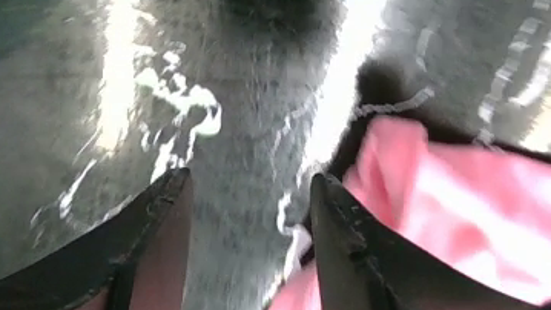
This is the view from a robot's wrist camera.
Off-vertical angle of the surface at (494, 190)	49 degrees
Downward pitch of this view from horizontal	57 degrees
